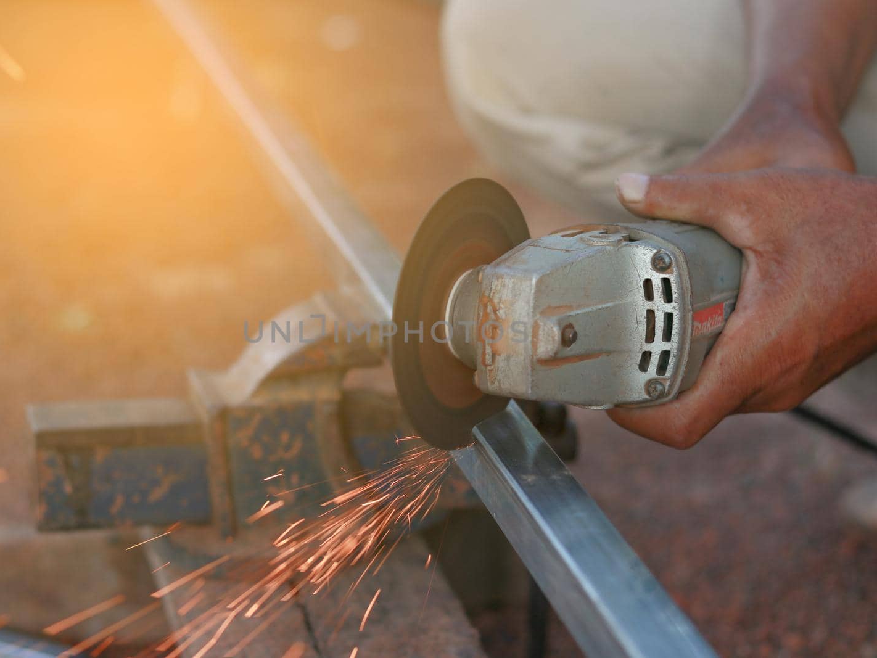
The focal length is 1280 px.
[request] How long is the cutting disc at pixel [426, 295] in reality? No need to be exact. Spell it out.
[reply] Ten centimetres
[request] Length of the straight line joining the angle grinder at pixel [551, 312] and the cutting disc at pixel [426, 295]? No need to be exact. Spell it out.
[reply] Six centimetres
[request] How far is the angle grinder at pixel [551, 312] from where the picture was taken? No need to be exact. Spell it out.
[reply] Forty-five centimetres
